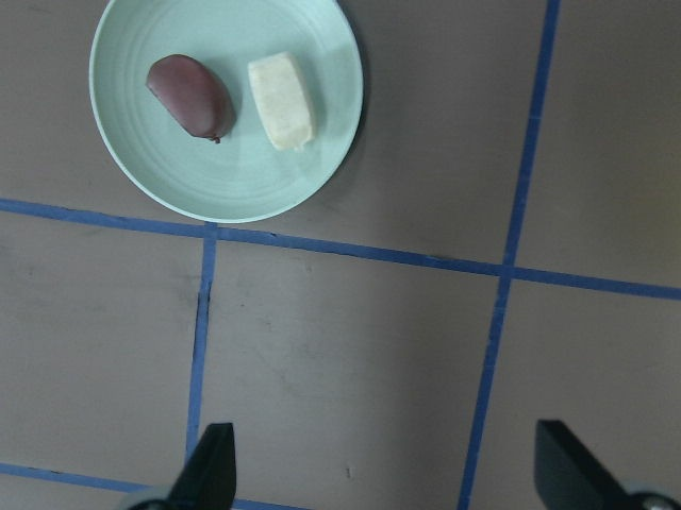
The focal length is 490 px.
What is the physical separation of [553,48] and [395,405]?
30.9 centimetres

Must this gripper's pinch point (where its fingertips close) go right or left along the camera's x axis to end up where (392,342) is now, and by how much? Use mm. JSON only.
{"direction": "right", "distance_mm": 27}

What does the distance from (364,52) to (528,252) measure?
0.20m

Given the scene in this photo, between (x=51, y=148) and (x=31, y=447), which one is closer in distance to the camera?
(x=51, y=148)

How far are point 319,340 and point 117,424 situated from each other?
0.635 ft

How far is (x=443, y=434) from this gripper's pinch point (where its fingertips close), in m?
0.28

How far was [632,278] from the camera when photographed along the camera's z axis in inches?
15.52

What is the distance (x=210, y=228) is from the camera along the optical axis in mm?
398

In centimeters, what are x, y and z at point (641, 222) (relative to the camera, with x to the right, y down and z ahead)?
(23.3, -2.5, 38.7)

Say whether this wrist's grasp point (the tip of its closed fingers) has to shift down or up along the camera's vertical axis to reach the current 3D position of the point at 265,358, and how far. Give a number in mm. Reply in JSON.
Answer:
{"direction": "down", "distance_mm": 30}

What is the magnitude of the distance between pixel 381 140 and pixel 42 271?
0.30m

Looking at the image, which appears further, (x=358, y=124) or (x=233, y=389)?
(x=233, y=389)

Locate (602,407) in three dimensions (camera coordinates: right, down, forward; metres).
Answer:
(0.216, 0.129, 0.412)

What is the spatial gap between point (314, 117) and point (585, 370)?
30.0cm

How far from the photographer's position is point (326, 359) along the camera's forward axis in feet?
1.35

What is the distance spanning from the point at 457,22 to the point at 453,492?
386 mm

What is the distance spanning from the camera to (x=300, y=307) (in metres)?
0.41

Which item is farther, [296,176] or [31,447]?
[31,447]

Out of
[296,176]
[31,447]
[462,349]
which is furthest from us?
[31,447]

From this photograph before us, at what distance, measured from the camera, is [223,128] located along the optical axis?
1.193ft

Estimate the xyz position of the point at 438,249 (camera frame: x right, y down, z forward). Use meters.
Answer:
(0.075, -0.004, 0.396)

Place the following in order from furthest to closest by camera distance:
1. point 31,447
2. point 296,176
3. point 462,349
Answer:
point 31,447 → point 462,349 → point 296,176

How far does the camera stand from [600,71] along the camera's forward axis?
37.0 centimetres

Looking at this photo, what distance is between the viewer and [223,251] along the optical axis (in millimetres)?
401

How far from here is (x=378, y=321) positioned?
1.332 ft

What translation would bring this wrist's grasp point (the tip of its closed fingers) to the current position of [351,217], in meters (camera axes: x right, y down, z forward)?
(-0.007, -0.088, 0.233)

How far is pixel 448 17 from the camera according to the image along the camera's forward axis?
36.8 centimetres
